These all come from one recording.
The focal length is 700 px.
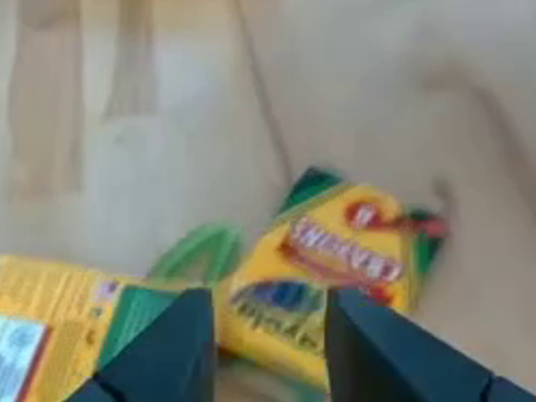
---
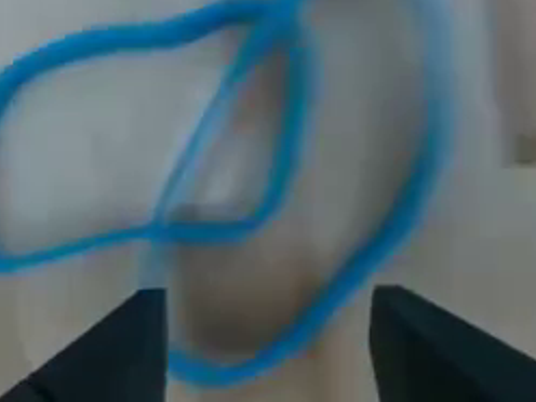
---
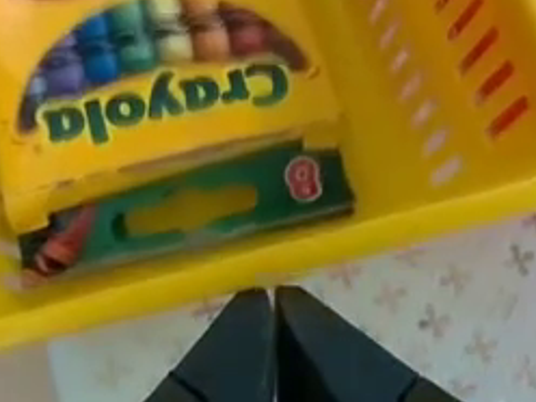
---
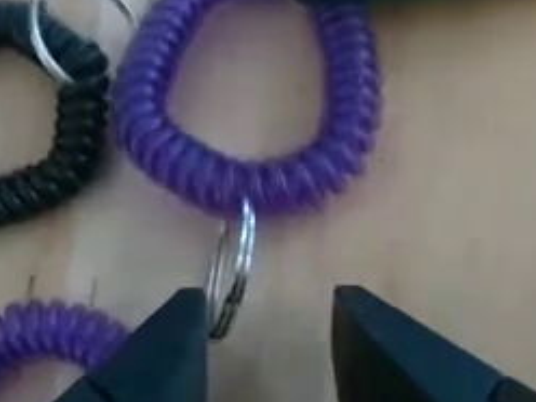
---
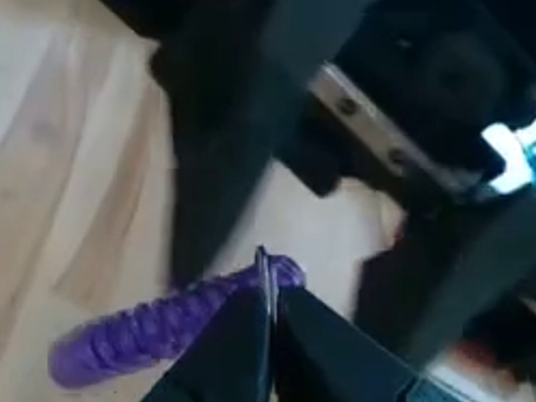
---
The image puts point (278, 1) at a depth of 15.4 centimeters.
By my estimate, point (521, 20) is 18.3 centimeters from the camera.
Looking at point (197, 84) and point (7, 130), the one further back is point (7, 130).
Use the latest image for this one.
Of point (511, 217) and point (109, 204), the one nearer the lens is point (511, 217).
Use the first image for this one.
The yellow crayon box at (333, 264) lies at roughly 30.0 centimeters from the camera.
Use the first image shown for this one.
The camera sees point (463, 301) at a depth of 30.2 centimeters.
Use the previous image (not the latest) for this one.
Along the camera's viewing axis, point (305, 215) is 12.2 centimeters out.
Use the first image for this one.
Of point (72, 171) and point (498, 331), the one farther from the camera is point (72, 171).
